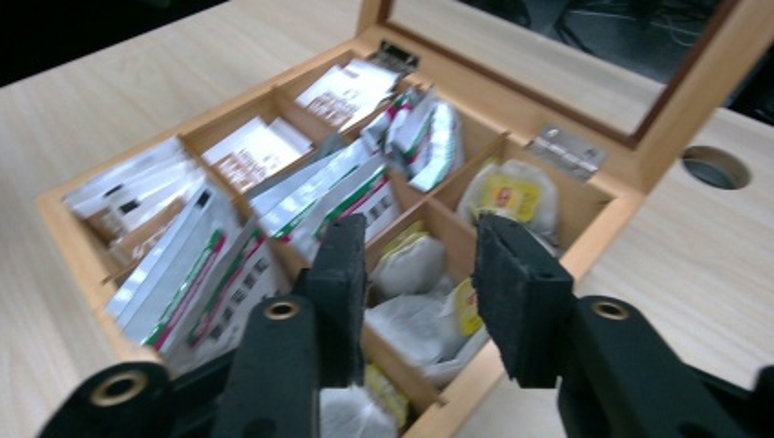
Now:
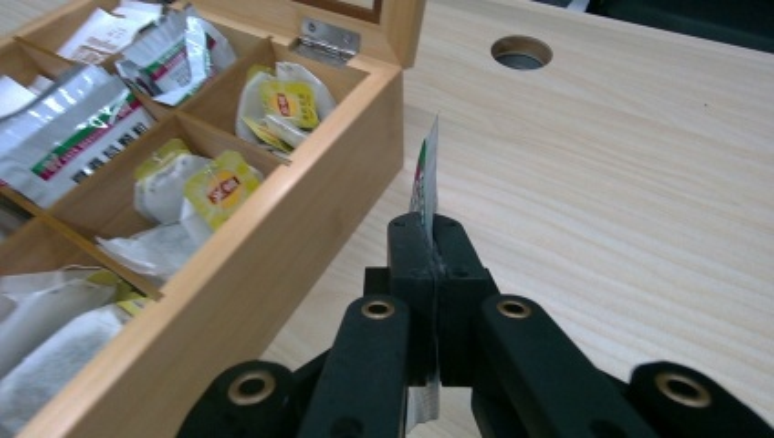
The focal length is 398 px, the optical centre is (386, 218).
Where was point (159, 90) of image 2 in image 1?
[412, 172]
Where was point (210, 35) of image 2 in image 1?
[453, 121]
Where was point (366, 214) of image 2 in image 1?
hidden
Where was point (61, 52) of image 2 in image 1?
[298, 99]
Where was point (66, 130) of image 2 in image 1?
[338, 199]
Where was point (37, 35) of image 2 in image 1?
[288, 85]
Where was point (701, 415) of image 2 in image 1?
on the gripper
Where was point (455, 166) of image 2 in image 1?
[646, 283]
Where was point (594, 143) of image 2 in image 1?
out of view
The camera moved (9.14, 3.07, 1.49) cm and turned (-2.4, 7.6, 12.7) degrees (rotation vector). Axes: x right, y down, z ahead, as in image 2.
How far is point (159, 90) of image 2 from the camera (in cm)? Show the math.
Match in image 1: (412, 172)
Lens distortion: small
Without the rotation = (412, 172) rotated by (2.4, -7.6, -12.7) degrees = (347, 156)
Disparity in x = 347 - 159 = 188 px
Pixels from centre = 347 - 386 = -39 px
Depth = (focal length * move right - pixels from centre * move ahead) / disparity = (398 * 9.14 - (-39) * 1.49) / 188 = (3637.72 - (-58.11)) / 188 = 3695.83 / 188 = 19.7 cm
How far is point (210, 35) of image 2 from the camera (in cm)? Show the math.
Match in image 1: (453, 121)
Lens distortion: small
Without the rotation = (453, 121) rotated by (2.4, -7.6, -12.7) degrees = (376, 98)
Disparity in x = 376 - 210 = 166 px
Pixels from centre = 376 - 386 = -10 px
Depth = (focal length * move right - pixels from centre * move ahead) / disparity = (398 * 9.14 - (-10) * 1.49) / 166 = (3637.72 - (-14.9)) / 166 = 3652.62 / 166 = 22.0 cm
